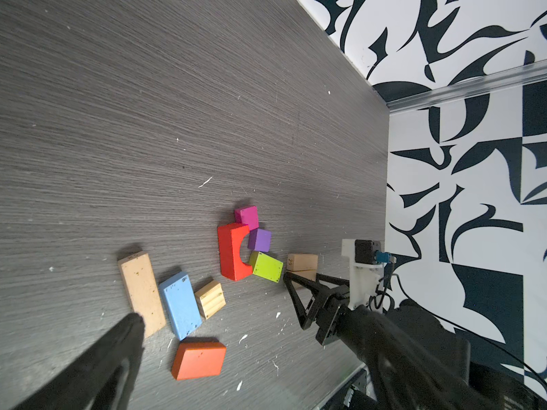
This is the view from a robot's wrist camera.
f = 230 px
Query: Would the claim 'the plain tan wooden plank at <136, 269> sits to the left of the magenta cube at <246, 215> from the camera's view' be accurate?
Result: yes
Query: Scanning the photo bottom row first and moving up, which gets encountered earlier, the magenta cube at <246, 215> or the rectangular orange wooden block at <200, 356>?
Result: the rectangular orange wooden block
